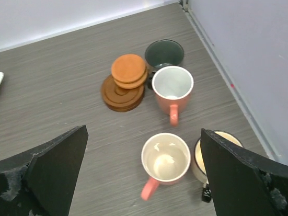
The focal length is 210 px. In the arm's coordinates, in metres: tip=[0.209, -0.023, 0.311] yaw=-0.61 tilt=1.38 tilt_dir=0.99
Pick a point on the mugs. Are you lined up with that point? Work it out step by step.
Mugs: at (172, 85)
Spot straight below the gripper: (160, 181)
Error right in the image ≈ 0.030 m
Error up in the image ≈ 0.205 m
Image right, in the arm's axes = (cos(yaw), sin(yaw)) = (cos(-0.61), sin(-0.61)) = (0.820, -0.573)
Image up, in the arm's axes = (-sin(yaw), cos(yaw)) = (0.573, 0.820)
Move = error right × image right + error up × image up = 0.030 × (0.820, -0.573) + 0.205 × (0.573, 0.820) = (0.142, 0.151) m
Goal = tip + move = (0.209, -0.023) + (0.142, 0.151) = (0.351, 0.128) m
Length of the move = √(0.142² + 0.151²) = 0.207 m
Lined up (within 0.02 m)? 0.207 ≥ 0.02, so no
